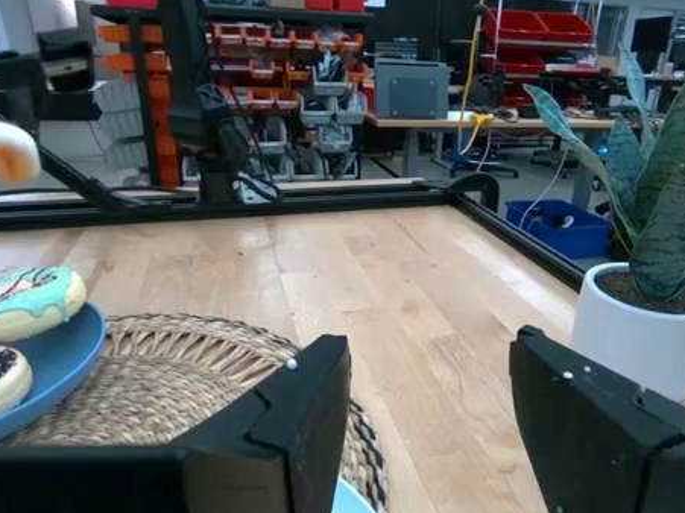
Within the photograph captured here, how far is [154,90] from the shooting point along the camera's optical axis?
7.872 ft

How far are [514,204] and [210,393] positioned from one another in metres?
2.80

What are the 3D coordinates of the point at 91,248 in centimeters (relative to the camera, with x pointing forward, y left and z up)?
(62.1, 30.1, 1.0)

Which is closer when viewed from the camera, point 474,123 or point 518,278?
point 518,278

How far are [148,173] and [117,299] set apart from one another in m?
2.28

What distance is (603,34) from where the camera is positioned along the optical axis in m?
4.21

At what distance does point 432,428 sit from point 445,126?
6.972ft

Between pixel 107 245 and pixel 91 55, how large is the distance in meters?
0.26

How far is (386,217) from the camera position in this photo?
741mm

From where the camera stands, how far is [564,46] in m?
3.54

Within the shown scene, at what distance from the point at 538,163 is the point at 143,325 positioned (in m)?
3.93

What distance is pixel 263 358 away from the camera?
395 mm

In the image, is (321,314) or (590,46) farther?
(590,46)

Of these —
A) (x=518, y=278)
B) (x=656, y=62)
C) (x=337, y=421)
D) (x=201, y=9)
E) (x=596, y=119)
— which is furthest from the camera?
(x=656, y=62)

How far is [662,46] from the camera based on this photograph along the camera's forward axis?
136.57 inches

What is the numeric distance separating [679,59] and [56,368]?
4569 millimetres

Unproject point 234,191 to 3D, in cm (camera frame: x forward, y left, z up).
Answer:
(73.4, 15.5, 9.4)

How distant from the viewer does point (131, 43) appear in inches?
90.91

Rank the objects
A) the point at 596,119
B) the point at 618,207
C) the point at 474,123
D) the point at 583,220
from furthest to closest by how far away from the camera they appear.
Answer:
the point at 583,220 > the point at 596,119 > the point at 474,123 > the point at 618,207

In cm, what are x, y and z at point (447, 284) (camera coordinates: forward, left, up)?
(53.0, -11.5, -3.1)

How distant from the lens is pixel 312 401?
70 mm

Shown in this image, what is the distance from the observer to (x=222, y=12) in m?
2.04

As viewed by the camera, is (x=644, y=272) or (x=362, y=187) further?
(x=362, y=187)
